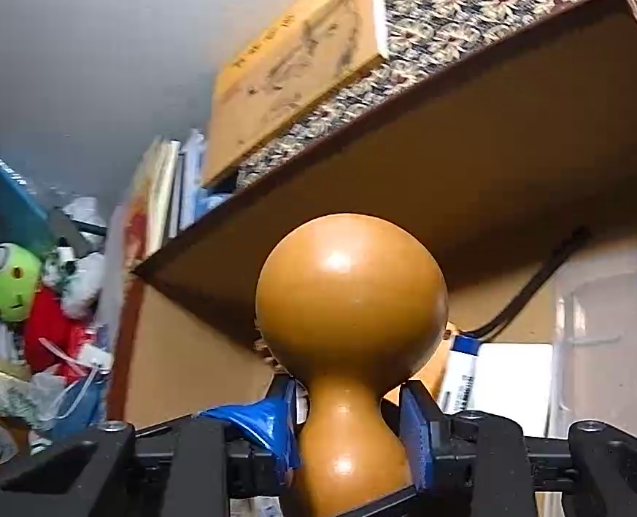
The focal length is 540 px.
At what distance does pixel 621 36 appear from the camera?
0.150 meters

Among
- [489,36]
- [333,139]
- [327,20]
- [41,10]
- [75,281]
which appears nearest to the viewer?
[333,139]

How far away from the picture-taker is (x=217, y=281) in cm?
33.9

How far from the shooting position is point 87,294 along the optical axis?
2.257 feet

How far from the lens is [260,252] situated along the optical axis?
1.013 feet

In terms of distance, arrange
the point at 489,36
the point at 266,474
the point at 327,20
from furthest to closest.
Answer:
the point at 327,20
the point at 489,36
the point at 266,474

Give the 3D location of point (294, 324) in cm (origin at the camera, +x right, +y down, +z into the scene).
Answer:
(-0.6, 1.6, 12.8)

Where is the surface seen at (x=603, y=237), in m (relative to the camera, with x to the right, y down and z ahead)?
(0.130, -0.010, 0.225)

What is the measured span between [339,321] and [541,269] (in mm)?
154

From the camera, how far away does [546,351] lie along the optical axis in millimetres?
215

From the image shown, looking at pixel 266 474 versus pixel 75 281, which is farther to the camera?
pixel 75 281

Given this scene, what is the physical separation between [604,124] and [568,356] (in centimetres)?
10.1

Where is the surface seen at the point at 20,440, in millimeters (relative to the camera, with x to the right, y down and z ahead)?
(-480, 288, 741)

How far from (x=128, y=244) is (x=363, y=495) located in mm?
592

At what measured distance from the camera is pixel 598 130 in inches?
7.51

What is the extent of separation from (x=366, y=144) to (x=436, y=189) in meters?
0.042

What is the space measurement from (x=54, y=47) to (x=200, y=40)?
19.9 cm

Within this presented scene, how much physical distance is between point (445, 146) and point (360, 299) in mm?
116

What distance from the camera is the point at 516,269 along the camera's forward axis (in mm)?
255

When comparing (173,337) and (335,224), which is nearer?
(335,224)

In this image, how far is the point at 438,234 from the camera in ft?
0.908

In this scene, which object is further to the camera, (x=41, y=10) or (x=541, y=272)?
(x=41, y=10)

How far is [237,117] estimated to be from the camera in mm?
551
